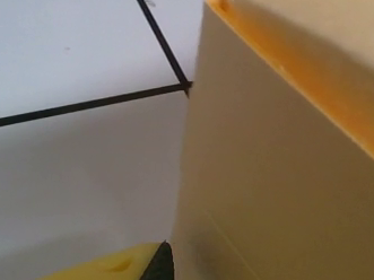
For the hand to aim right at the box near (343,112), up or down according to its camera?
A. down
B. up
B.
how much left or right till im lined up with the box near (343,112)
Right: 0.4 in.
